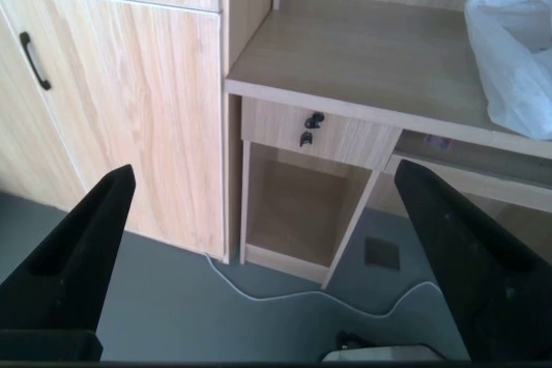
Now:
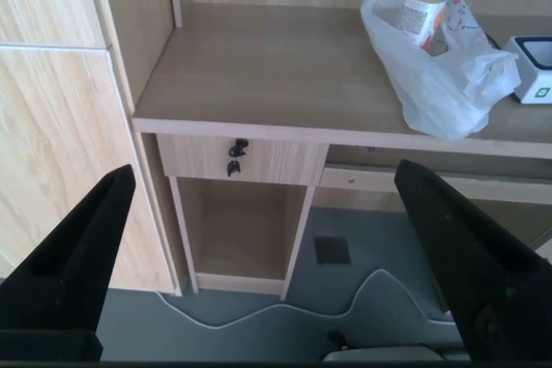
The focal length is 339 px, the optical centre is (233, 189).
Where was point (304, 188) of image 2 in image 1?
[369, 172]
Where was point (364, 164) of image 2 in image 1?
[434, 157]
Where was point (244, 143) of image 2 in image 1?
[321, 117]
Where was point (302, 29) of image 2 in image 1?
[395, 24]
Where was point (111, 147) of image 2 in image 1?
[201, 105]
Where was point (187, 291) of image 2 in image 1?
[235, 261]
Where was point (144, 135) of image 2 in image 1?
[231, 96]
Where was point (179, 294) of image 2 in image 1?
[226, 262]
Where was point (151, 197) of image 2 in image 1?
[224, 158]
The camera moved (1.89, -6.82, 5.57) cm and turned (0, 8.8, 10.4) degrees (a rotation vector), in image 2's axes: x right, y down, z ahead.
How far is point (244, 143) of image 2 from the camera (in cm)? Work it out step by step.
In image 1: (321, 117)
Lens distortion: small
Corrected for the turn = (321, 117) rotated by (0, -8.8, -10.4) degrees = (253, 109)
Disparity in y = 109 − 143 = -34 px
Pixels from centre = 109 − 189 = -80 px
Depth = (focal length × move down − pixels from centre × move ahead) ÷ disparity = (339 × (-6.82) − (-80) × 5.57) ÷ (-34) = (-2311.98 − (-445.6)) ÷ (-34) = -1866.38 ÷ (-34) = 54.9 cm
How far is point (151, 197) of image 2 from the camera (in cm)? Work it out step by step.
In image 1: (224, 158)
Lens distortion: small
Corrected for the turn = (224, 158) rotated by (0, -8.8, -10.4) degrees = (166, 164)
Disparity in y = 164 − 197 = -33 px
Pixels from centre = 164 − 189 = -25 px
Depth = (focal length × move down − pixels from centre × move ahead) ÷ disparity = (339 × (-6.82) − (-25) × 5.57) ÷ (-33) = (-2311.98 − (-139.25)) ÷ (-33) = -2172.73 ÷ (-33) = 65.8 cm
